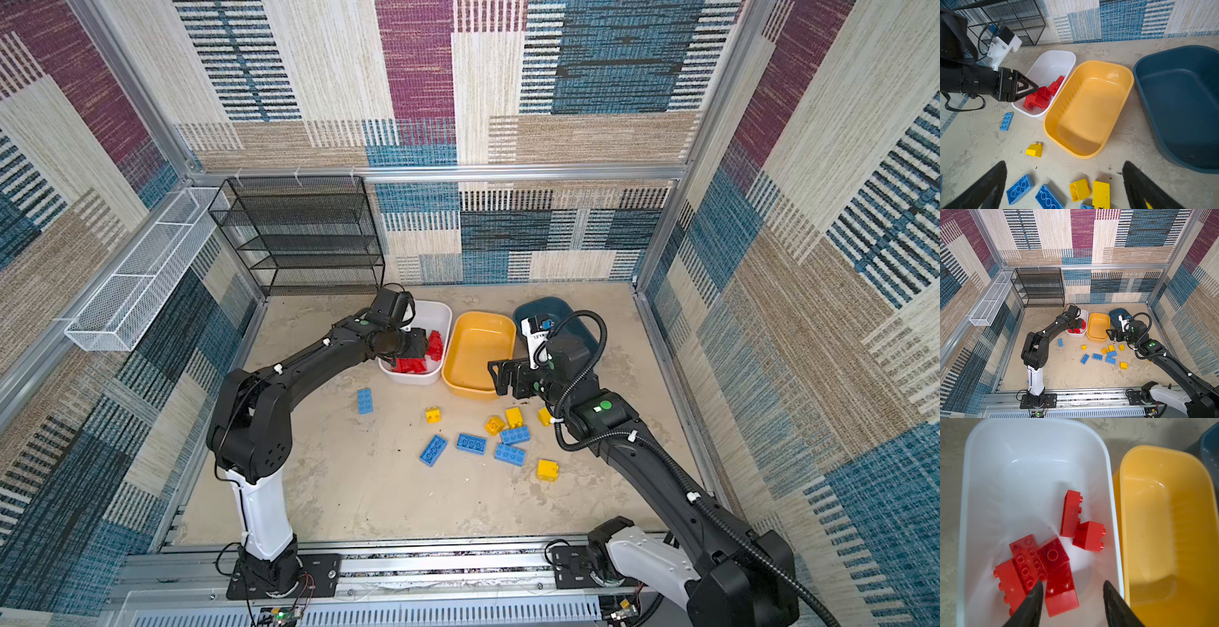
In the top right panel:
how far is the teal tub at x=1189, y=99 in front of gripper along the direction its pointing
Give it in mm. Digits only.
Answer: 185
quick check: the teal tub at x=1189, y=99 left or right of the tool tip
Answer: right
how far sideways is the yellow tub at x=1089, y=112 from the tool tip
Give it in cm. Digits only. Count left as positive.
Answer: -7.6
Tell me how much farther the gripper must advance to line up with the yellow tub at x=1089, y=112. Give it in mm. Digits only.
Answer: 235
